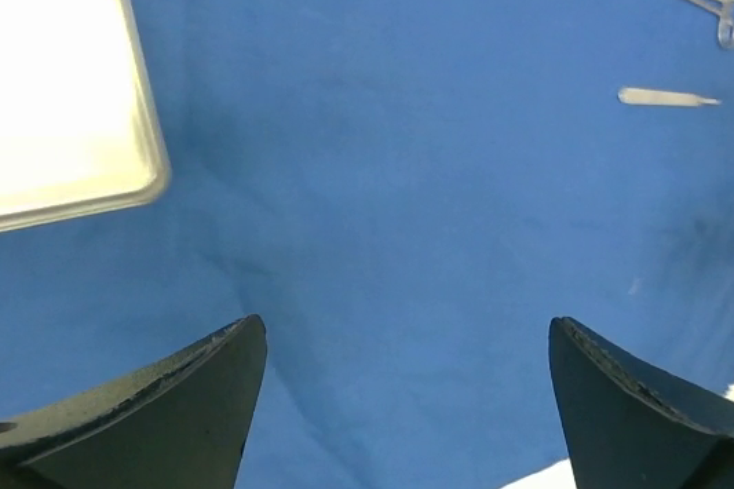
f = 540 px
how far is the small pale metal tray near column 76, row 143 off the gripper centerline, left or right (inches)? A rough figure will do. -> Left by 5 in.
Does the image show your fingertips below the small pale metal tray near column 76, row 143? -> Yes.
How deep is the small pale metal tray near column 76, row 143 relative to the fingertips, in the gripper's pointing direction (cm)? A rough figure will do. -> 9 cm.
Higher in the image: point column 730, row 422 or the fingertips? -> The fingertips.
